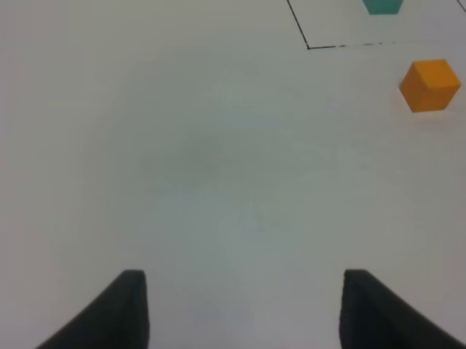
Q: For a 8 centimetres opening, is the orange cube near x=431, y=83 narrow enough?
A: Yes.
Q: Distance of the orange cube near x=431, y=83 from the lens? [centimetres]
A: The orange cube near x=431, y=83 appears at a camera distance of 45.3 centimetres.
